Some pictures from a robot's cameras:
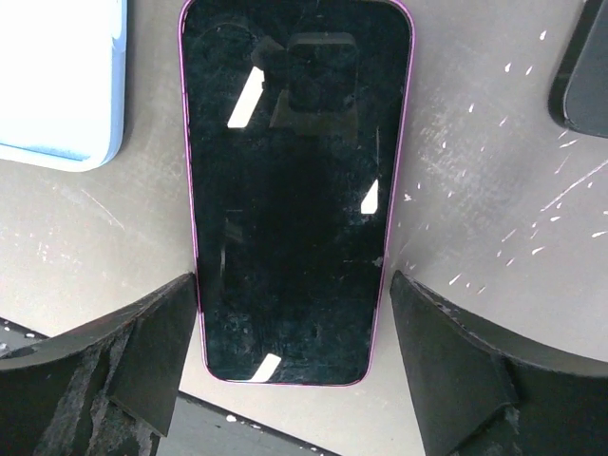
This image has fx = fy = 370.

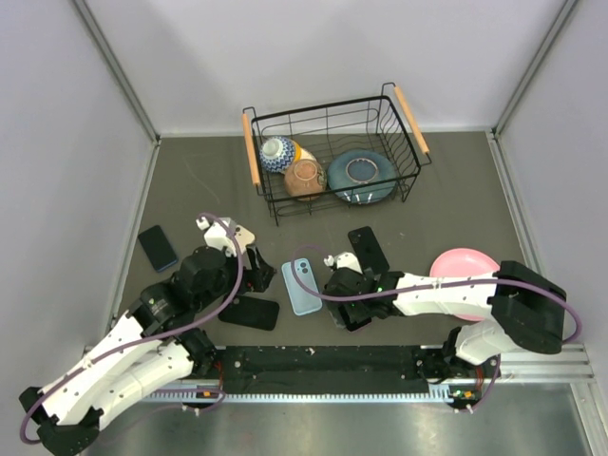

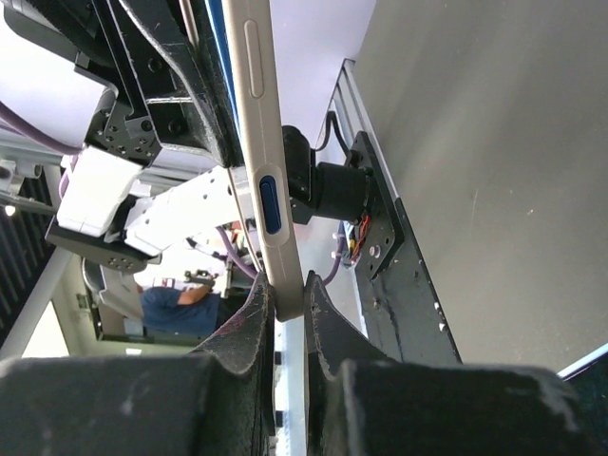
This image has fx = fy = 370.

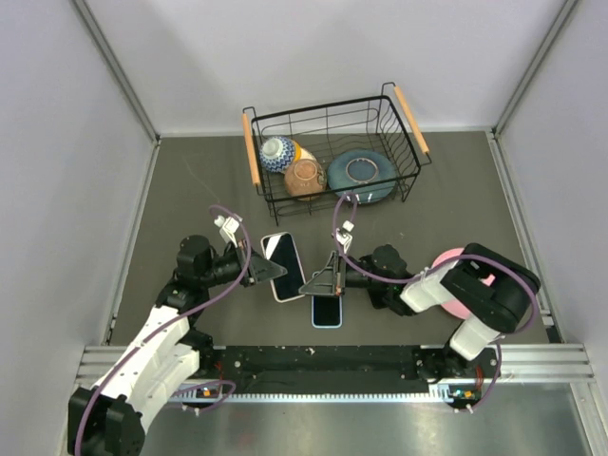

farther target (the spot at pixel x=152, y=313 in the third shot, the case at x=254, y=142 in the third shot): the spot at pixel x=152, y=313 in the third shot
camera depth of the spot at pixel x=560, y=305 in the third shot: 185 mm
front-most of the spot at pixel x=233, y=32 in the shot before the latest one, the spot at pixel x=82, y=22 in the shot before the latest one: the spot at pixel x=233, y=32 in the shot before the latest one
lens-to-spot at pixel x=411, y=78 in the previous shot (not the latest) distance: 381 mm
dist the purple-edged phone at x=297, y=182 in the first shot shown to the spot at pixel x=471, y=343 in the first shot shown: 72 mm
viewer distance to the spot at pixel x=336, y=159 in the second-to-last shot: 602 mm
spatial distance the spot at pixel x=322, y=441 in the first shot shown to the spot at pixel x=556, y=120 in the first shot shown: 176 mm
